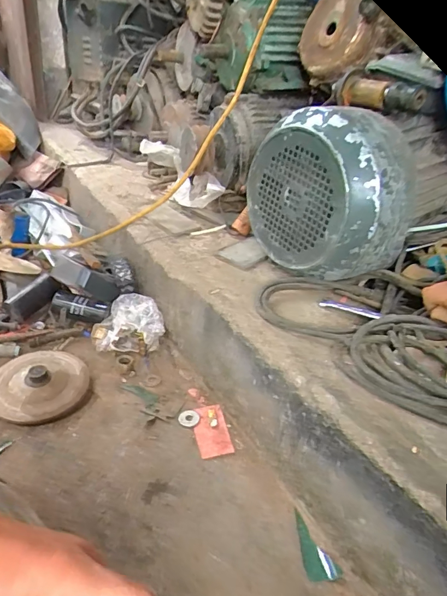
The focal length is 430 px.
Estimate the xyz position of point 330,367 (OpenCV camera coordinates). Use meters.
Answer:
(0.127, 0.082, 0.514)

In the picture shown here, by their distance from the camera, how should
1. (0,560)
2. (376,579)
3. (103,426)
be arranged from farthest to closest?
(103,426), (376,579), (0,560)

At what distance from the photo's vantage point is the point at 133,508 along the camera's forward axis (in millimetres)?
525

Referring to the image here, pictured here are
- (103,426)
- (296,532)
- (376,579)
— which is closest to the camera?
(376,579)

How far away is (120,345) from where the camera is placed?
2.565 ft

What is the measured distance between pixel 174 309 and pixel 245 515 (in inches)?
13.85

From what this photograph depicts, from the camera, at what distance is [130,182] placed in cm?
106.5

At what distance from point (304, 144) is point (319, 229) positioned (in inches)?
4.61

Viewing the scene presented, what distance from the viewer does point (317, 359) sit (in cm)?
52.6

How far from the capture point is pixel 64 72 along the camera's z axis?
167.0cm

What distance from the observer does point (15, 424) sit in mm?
617

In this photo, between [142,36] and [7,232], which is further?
[142,36]

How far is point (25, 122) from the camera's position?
138.7 cm

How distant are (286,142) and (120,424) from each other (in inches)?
18.51

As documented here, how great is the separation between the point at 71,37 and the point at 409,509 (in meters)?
1.827

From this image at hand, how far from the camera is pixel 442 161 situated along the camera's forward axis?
627mm

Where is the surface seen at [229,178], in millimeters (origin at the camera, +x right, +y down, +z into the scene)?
(12, -248, 896)

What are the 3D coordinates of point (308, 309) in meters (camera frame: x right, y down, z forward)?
(0.123, 0.016, 0.624)

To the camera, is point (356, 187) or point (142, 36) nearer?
point (356, 187)

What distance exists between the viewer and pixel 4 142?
4.214ft

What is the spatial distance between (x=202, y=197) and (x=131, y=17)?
820 mm

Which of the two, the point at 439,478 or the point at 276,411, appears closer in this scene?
the point at 439,478

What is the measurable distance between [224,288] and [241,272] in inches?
2.54
